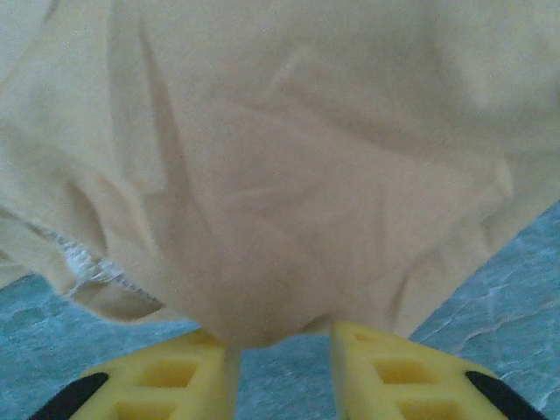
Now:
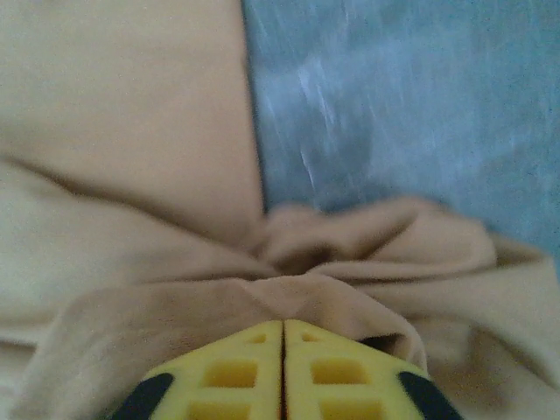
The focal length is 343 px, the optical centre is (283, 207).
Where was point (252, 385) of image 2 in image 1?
on the gripper
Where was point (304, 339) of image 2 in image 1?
on the gripper
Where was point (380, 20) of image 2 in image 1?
out of view
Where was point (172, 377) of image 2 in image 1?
on the gripper
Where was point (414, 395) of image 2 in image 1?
on the gripper
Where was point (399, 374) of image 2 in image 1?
on the gripper
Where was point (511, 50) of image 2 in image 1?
out of view
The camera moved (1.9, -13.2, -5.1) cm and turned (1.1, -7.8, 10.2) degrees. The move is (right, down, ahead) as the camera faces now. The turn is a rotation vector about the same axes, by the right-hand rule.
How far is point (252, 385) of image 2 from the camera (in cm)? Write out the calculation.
In image 1: it moves with the camera, so can't triangulate
Depth by eye ≈ 7.0 cm
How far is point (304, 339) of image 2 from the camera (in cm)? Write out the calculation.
In image 1: it moves with the camera, so can't triangulate
Depth by eye ≈ 8.0 cm
